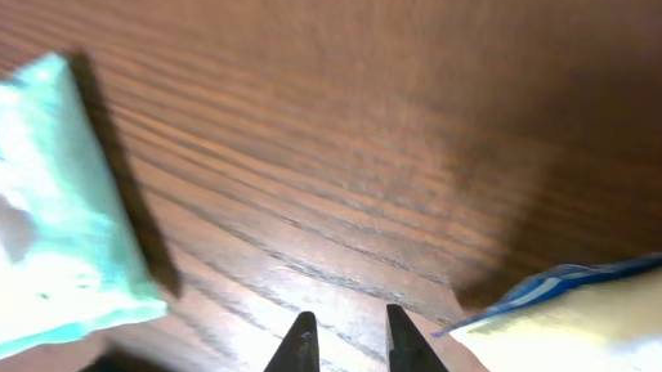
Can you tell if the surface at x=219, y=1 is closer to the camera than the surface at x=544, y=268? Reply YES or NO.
NO

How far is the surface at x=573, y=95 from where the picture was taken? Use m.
about 0.15 meters

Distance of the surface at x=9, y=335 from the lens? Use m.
about 0.17 meters

